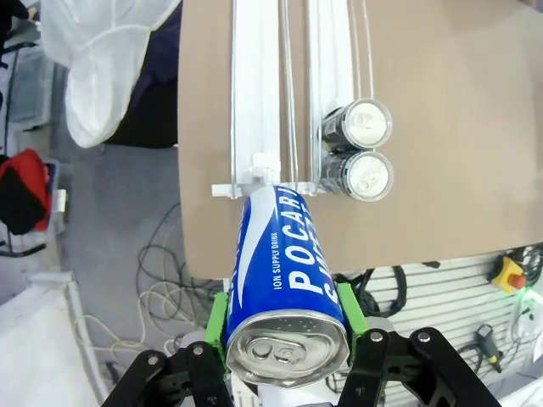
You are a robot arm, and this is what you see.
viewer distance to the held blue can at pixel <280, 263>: 13 centimetres
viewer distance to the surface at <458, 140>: 47 centimetres
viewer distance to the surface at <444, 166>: 48 centimetres
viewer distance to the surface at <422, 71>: 45 centimetres
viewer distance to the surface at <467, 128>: 47 centimetres
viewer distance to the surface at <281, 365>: 11 centimetres
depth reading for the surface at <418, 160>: 47 centimetres
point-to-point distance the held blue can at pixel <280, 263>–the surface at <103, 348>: 175 centimetres
